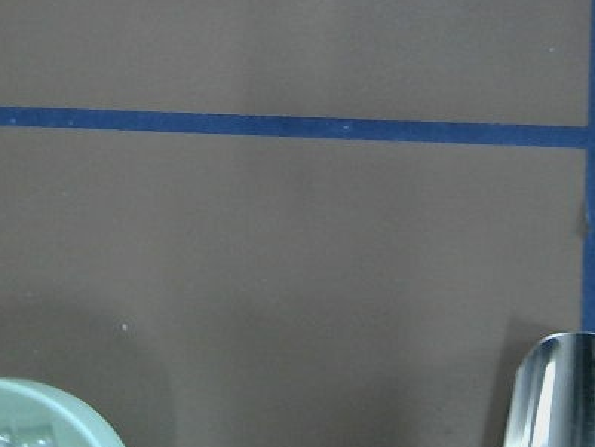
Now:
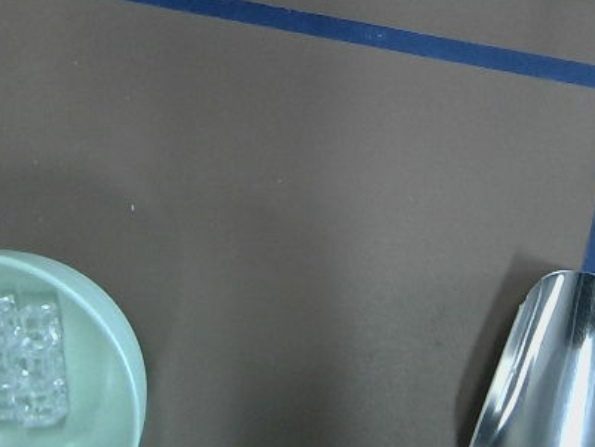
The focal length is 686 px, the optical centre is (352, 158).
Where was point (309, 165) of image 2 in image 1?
[293, 260]
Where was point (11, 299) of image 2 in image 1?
[6, 437]
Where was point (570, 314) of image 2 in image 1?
[575, 380]
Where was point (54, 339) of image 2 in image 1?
out of view
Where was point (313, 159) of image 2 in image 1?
[296, 253]
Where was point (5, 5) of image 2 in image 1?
out of view
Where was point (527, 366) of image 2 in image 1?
[539, 444]
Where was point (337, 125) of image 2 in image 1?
[315, 216]
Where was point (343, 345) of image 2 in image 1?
[349, 446]
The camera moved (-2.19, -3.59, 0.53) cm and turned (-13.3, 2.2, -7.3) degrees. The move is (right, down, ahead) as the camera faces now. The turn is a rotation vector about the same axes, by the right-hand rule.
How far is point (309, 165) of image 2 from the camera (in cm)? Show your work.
Match in image 1: (293, 260)
Lens distortion: small
Without the rotation = (293, 260) rotated by (13.3, -2.2, 7.3) degrees = (264, 90)
Shift in y = 90 - 165 = -75 px
Pixels from centre = 90 - 158 = -68 px
Depth = (focal length · move down - pixels from centre · move ahead) / shift = (686 · (-3.59) - (-68) · 0.53) / (-75) = (-2462.74 - (-36.04)) / (-75) = -2426.7 / (-75) = 32.4 cm
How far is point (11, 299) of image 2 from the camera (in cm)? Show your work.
Match in image 1: (6, 437)
Lens distortion: small
Without the rotation = (6, 437) rotated by (13.3, -2.2, 7.3) degrees = (-29, 224)
Shift in y = 224 - 299 = -75 px
Pixels from centre = 224 - 158 = 66 px
Depth = (focal length · move down - pixels from centre · move ahead) / shift = (686 · (-3.59) - 66 · 0.53) / (-75) = (-2462.74 - 34.98) / (-75) = -2497.72 / (-75) = 33.3 cm
